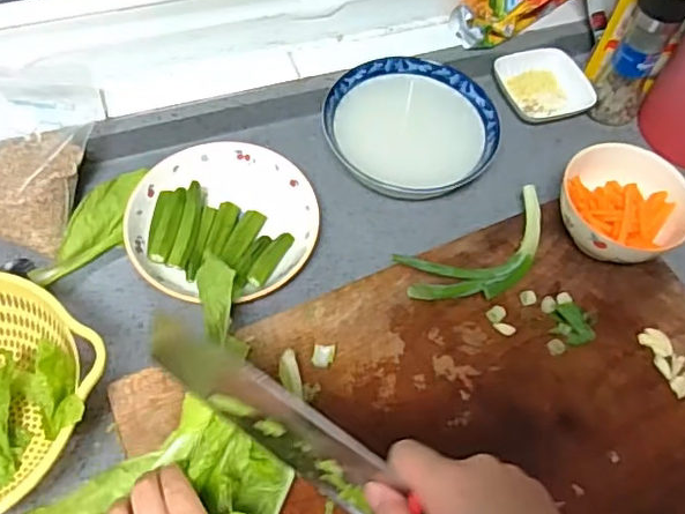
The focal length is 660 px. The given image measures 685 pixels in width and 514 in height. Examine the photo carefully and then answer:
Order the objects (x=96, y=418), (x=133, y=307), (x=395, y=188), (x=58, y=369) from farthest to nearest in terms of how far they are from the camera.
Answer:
(x=395, y=188) > (x=133, y=307) > (x=96, y=418) > (x=58, y=369)

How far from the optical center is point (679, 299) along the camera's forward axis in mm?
599

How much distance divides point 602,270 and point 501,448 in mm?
198

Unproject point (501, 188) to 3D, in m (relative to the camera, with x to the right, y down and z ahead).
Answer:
(0.167, -0.073, 0.684)

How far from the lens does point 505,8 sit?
28.70 inches

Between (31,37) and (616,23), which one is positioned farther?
(616,23)

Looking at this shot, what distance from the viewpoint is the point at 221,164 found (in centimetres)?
64.7

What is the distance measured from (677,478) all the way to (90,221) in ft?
1.76

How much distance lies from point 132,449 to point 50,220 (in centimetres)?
22.6

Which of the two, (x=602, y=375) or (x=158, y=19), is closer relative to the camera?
(x=602, y=375)

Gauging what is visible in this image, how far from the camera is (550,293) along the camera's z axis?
1.934ft

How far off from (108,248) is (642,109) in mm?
588

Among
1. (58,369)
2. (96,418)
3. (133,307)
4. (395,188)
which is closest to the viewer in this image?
(58,369)

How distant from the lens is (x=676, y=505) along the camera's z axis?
51.0 cm

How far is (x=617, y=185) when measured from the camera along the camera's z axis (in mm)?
609

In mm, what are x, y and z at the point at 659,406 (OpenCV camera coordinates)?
(259, 120, 547)

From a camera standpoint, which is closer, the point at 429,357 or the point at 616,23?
the point at 429,357

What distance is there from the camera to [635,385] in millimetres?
553

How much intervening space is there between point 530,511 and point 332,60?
0.51 m

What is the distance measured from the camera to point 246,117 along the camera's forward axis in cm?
69.2

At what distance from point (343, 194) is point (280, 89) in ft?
0.42

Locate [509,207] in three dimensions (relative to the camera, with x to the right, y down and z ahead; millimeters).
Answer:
(172, -52, 672)

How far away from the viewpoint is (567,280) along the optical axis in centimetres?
60.0
